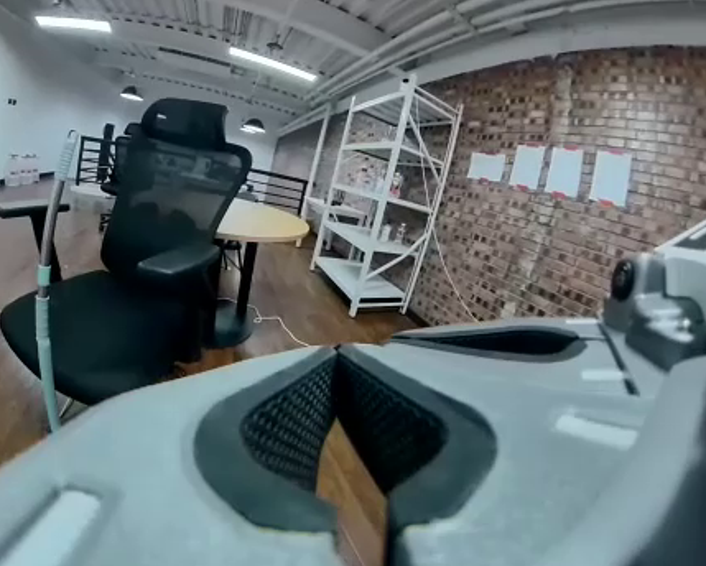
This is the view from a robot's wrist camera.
hey which is further back, the surface at column 344, row 37 or the surface at column 525, row 109
Format: JSON Answer: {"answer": "surface at column 344, row 37"}
Which lies at the greater depth: the surface at column 157, row 92 or the surface at column 453, row 153? Format: JSON Answer: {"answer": "surface at column 157, row 92"}
Looking at this photo, what's the depth of the surface at column 415, row 283? (in meters) Format: JSON Answer: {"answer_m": 2.29}
Looking at this photo, what's the depth of the surface at column 400, row 247? (in meters) Format: JSON Answer: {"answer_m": 2.09}
